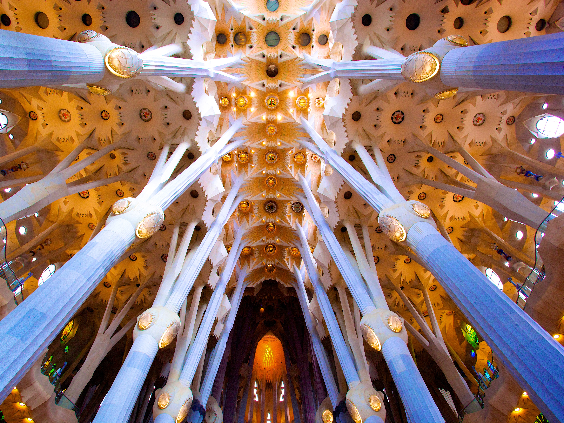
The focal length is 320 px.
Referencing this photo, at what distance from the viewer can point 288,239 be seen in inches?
902

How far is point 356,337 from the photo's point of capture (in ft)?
50.3

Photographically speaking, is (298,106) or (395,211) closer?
(395,211)

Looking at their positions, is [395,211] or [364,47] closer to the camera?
[395,211]

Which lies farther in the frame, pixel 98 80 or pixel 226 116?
pixel 226 116

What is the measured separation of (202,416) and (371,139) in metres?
14.2

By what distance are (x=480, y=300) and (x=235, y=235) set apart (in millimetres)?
16604

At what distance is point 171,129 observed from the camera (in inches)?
539

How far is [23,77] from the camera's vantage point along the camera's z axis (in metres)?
4.96

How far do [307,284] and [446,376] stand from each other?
9845 mm

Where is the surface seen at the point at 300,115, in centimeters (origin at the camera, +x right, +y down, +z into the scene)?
(109, -571, 1918)

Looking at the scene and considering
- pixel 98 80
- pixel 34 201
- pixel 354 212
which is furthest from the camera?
pixel 354 212

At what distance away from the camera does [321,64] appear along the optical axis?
1397 cm

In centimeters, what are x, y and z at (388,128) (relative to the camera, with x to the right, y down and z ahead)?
(455, -355, 1404)

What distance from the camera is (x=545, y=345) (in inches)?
191

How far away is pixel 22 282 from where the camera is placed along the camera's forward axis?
14.6 m

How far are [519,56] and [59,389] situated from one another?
16.8 meters

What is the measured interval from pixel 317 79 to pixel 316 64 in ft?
2.16

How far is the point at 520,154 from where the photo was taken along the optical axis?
14.8 m

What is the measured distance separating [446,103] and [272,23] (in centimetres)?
1015

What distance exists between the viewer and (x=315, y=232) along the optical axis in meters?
21.2

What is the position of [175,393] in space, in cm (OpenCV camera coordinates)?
(-378, 642, 1123)

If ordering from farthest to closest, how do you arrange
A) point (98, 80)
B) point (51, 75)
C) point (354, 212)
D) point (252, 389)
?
point (252, 389), point (354, 212), point (98, 80), point (51, 75)
